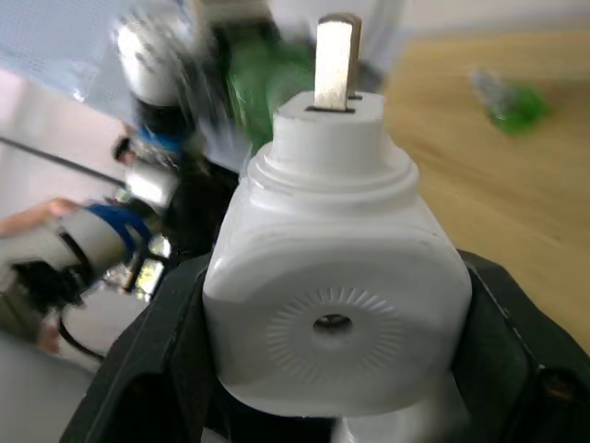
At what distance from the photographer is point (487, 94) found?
0.37 m

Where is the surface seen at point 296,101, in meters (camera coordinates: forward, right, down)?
(0.084, 0.001, -0.028)

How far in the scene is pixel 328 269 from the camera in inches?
2.64

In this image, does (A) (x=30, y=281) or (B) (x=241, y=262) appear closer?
(B) (x=241, y=262)

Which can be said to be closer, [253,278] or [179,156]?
[253,278]

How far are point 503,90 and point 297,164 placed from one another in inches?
14.33

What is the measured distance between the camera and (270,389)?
0.279 ft

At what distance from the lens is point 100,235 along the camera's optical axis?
320mm

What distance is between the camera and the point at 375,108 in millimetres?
76

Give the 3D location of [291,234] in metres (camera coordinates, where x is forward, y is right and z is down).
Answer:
(0.066, 0.000, 0.003)

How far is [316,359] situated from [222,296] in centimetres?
2.8

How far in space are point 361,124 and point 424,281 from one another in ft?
0.10

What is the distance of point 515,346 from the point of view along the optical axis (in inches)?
2.38

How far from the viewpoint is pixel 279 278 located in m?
0.07

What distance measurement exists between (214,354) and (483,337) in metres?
0.06

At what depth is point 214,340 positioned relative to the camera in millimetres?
77

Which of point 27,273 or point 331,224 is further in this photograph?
point 27,273

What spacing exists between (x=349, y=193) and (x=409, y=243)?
0.01 m

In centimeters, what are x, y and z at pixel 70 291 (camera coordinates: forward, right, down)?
(28.8, -17.9, 5.7)

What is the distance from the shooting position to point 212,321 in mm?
74

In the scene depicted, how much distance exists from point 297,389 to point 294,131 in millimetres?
59
